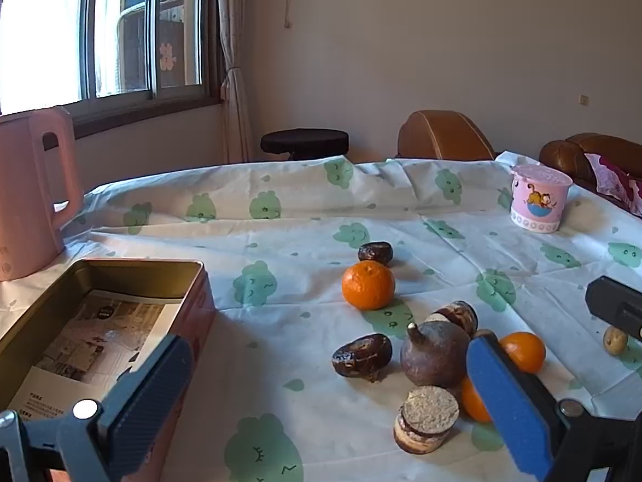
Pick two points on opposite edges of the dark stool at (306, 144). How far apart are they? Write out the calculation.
Actual span ≈ 57.8 cm
Edge pixels: (260, 144), (348, 144)
Span in the image = 348 - 260 = 88 px
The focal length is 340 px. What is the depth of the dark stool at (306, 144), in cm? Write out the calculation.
Depth = focal length × actual span / span in the image = 340 × 57.8 / 88 = 223.3 cm
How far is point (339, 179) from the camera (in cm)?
49.3
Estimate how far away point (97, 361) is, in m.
0.209
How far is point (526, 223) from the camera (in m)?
0.444
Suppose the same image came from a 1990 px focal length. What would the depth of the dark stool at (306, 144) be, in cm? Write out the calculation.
Depth = focal length × actual span / span in the image = 1990 × 57.8 / 88 = 1307.1 cm
